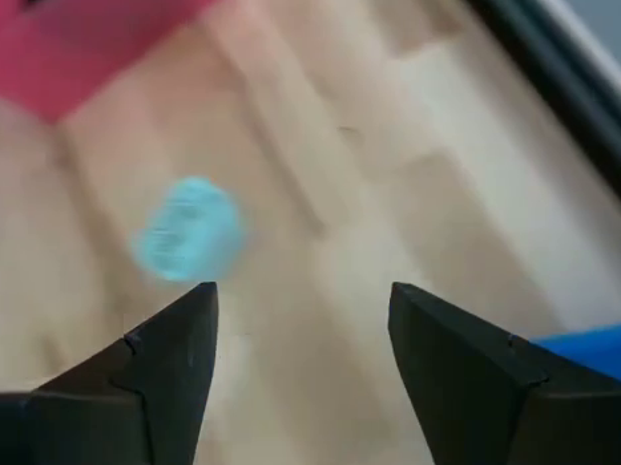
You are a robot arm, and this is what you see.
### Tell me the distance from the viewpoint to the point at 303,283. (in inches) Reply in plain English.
The z-distance from the camera to the point at 303,283 is 8.2 in.

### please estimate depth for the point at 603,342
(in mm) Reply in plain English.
The point at 603,342 sits 142 mm from the camera.

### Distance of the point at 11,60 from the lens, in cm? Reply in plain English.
The camera sees the point at 11,60 at a depth of 18.6 cm.

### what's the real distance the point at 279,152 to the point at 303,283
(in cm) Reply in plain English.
The direct distance between the point at 279,152 and the point at 303,283 works out to 7.0 cm.

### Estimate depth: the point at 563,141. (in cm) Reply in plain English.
Seen from the camera, the point at 563,141 lies at a depth of 22.0 cm.

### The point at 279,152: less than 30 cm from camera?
Yes.

